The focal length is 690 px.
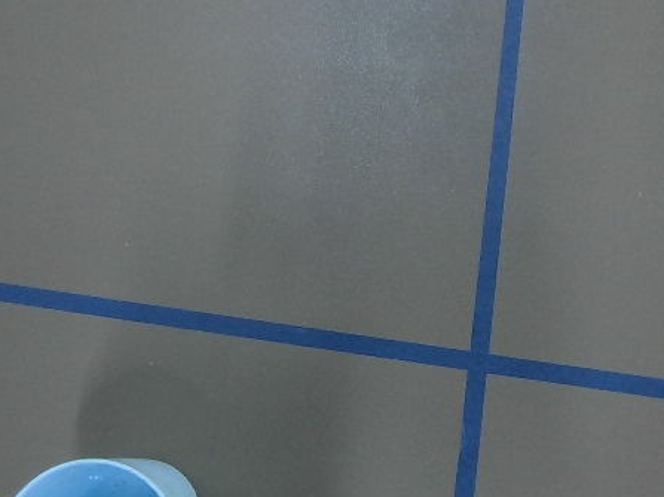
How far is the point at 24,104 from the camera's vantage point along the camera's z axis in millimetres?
392

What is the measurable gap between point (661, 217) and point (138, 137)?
295 mm

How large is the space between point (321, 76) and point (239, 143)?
0.061 m

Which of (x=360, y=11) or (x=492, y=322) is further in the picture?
(x=360, y=11)

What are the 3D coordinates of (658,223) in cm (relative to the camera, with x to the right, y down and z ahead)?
(17.9, -1.4, 37.6)

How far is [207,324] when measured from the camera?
36.9 cm

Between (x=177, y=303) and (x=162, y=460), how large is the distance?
8.1cm

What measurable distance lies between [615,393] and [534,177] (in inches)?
4.82

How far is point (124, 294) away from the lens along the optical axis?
14.64 inches

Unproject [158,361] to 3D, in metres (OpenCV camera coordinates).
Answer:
(-0.092, 0.060, 0.366)

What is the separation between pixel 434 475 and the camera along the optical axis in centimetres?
35.5

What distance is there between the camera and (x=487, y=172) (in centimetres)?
38.2

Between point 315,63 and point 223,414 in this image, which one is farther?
point 315,63

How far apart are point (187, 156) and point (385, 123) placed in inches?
4.47

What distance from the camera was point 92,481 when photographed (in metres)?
0.333

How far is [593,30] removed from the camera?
396 millimetres

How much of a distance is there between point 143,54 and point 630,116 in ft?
0.926

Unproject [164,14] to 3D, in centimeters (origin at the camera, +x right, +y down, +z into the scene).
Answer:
(-10.0, -13.9, 40.1)

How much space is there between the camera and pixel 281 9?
40.1 centimetres

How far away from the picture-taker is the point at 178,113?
1.279 feet

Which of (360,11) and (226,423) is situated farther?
(360,11)
